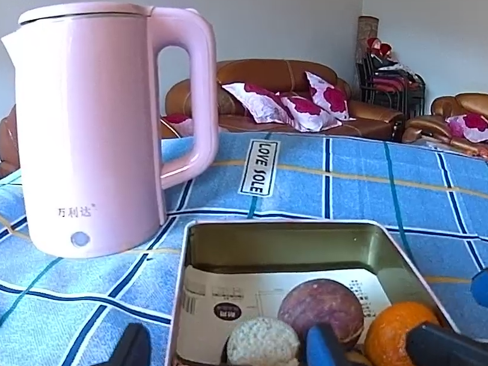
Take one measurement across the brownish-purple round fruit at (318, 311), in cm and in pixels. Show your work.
Real size ≈ 4.7 cm
Endpoints: (278, 310), (363, 313)
Apparent size = √((363 - 278)² + (313 - 310)²) = 85 px
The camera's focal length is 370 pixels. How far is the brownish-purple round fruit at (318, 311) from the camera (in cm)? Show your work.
Depth = focal length · real size / apparent size = 370 · 4.7 / 85 = 20.5 cm
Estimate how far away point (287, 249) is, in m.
0.28
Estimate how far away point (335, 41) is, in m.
3.53
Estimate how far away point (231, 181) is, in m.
0.40
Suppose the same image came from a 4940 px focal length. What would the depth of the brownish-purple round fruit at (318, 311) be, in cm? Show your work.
Depth = focal length · real size / apparent size = 4940 · 4.7 / 85 = 273.2 cm
